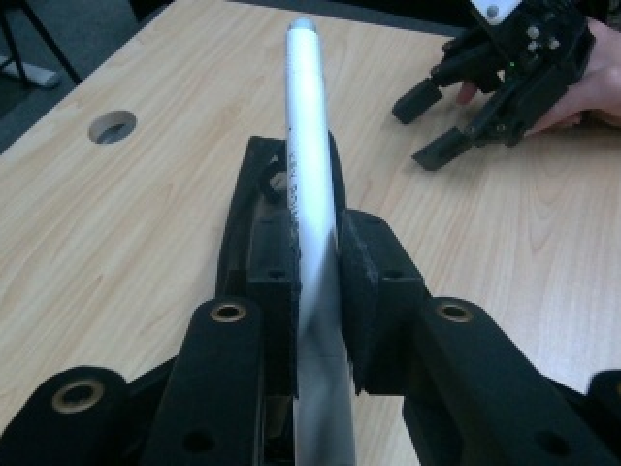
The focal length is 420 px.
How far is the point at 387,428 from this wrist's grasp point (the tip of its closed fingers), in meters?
0.173

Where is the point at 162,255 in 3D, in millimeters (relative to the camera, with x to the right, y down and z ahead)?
(-115, 17, 318)

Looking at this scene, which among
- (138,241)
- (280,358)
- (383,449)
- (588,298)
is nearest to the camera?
(280,358)

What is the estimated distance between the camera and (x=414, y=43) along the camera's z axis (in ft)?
1.503

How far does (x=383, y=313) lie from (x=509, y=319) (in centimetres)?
23.6

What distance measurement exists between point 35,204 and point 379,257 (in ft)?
1.222

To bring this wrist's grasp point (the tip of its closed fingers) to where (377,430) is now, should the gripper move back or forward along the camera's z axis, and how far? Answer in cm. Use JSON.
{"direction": "forward", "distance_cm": 13.1}

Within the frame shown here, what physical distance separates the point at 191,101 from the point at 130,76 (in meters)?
0.091

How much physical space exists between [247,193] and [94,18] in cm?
186.7

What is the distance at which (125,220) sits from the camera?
1.108 feet

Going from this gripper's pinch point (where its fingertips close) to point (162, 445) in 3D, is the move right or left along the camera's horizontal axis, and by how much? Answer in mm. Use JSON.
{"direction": "left", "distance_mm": 18}

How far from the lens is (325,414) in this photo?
0.085 meters

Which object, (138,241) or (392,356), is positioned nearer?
(392,356)

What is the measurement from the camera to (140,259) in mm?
316

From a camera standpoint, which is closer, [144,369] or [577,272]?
[144,369]

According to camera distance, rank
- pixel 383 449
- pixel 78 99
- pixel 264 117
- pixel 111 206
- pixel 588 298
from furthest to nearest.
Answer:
1. pixel 78 99
2. pixel 264 117
3. pixel 111 206
4. pixel 588 298
5. pixel 383 449

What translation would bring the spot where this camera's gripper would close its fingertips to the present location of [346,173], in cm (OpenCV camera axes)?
(2.9, -5.7, 24.3)

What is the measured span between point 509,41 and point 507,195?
0.111 m

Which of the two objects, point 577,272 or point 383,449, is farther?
point 577,272

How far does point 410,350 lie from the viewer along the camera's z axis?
3.15 inches

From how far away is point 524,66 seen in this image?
0.293m

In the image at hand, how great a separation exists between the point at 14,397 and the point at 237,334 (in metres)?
0.280

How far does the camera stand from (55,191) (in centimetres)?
36.0

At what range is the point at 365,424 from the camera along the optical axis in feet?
0.808

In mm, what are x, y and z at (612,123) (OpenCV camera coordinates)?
(244, -89, 360)

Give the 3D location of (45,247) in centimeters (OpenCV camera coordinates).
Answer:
(-21.6, 1.2, 32.6)

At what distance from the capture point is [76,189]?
0.361 metres
